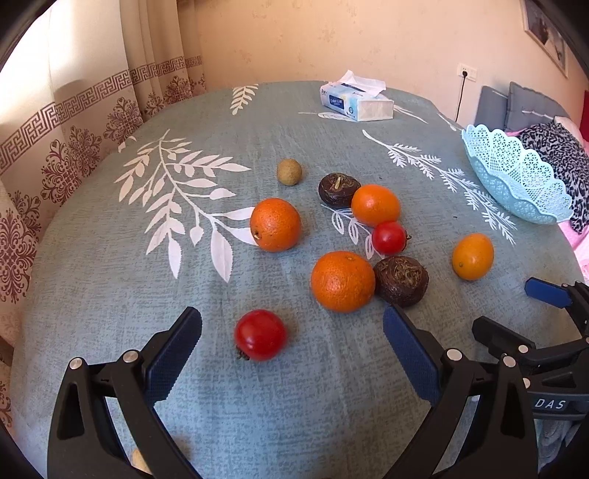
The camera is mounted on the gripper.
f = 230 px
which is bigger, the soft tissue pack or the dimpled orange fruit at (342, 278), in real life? the soft tissue pack
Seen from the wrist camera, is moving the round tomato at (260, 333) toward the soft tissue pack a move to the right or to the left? right
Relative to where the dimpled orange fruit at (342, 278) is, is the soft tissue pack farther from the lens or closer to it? farther
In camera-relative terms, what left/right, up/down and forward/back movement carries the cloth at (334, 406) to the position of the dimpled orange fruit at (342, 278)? right 0.5cm, up 6.9cm, forward 2.3cm
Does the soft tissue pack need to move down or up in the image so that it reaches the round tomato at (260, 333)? down
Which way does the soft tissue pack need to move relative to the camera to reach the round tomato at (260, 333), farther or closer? closer
